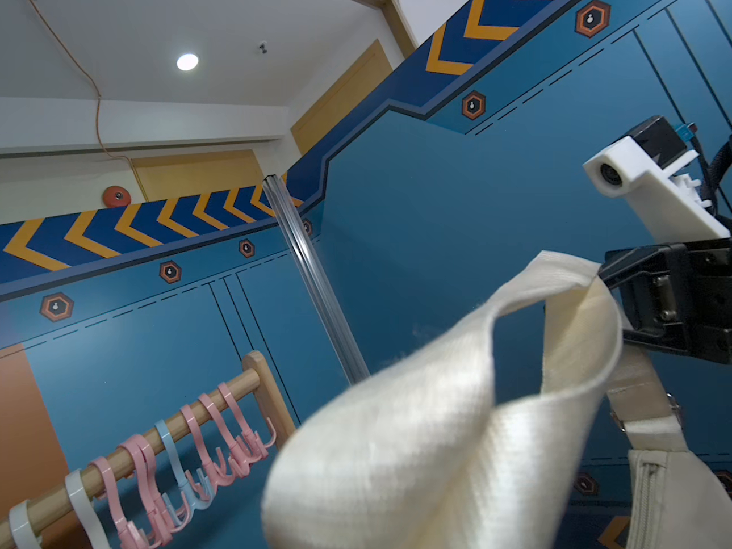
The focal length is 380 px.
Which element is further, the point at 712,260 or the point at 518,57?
the point at 518,57

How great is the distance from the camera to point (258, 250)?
0.920 metres

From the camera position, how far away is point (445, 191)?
75.9 centimetres

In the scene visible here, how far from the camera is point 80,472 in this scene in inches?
15.53

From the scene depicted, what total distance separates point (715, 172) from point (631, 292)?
0.113 metres

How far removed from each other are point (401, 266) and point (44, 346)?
0.657 meters

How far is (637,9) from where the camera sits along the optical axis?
0.532 meters

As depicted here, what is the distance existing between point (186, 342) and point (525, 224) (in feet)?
2.180

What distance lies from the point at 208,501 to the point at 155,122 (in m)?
2.354

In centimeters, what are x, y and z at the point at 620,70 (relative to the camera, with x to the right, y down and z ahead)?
(36.5, -27.8, 56.0)

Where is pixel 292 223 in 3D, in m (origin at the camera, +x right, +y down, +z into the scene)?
(-0.199, -0.128, 0.986)

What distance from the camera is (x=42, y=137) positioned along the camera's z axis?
1.805 metres

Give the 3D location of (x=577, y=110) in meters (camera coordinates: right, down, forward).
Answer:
(0.325, -0.240, 0.602)

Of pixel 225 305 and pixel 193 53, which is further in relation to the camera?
pixel 193 53

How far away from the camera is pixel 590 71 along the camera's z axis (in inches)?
22.80

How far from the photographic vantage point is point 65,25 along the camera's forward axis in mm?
1485

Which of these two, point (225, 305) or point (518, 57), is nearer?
point (518, 57)

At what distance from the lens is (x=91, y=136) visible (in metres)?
1.983

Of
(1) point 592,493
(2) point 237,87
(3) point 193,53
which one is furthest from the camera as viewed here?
(2) point 237,87

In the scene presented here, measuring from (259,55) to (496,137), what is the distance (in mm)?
2067

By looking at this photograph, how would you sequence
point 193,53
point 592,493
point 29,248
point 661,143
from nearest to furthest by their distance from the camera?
point 661,143, point 29,248, point 592,493, point 193,53

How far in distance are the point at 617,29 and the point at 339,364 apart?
828 mm

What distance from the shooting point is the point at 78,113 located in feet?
6.378
